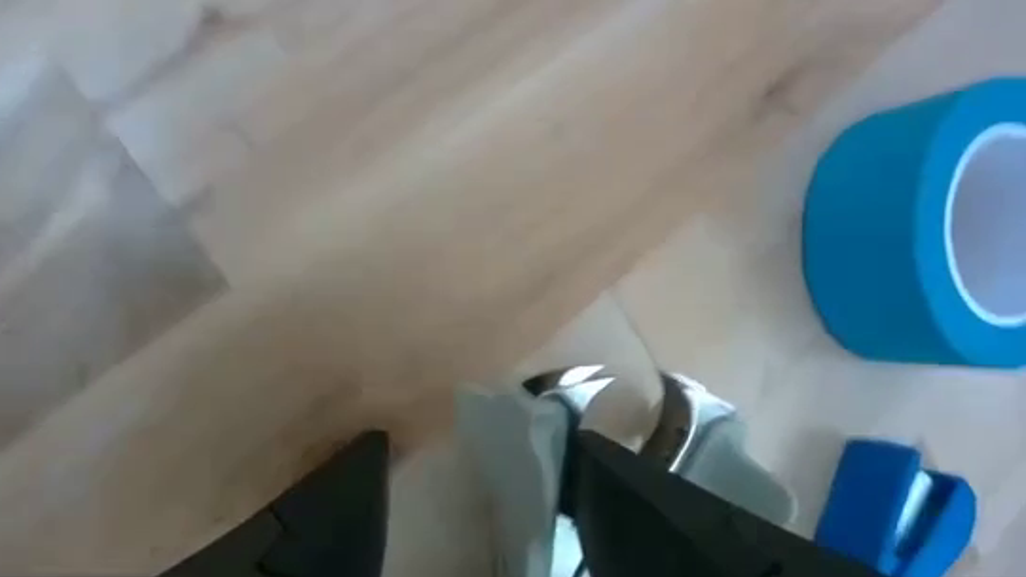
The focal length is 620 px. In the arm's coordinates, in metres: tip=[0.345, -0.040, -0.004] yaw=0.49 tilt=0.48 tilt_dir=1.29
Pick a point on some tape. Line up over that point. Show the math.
Tape: pixel (918, 196)
Spot straight below the gripper: (483, 454)
Gap right in the image ≈ 0.087 m
Gap up in the image ≈ 0.049 m
Image right, in the arm's axes = (cos(yaw), sin(yaw)) = (cos(0.49), sin(0.49)) = (0.882, 0.471)
Image up, in the arm's axes = (-sin(yaw), cos(yaw)) = (-0.471, 0.882)
Move = gap right × image right + gap up × image up = 0.087 × (0.882, 0.471) + 0.049 × (-0.471, 0.882) = (0.054, 0.084) m
Goal = tip + move = (0.345, -0.040) + (0.054, 0.084) = (0.399, 0.044) m
Distance to move = √(0.054² + 0.084²) = 0.100 m
Lined up to begin with (within 0.02 m)? 0.100 ≥ 0.02, so no
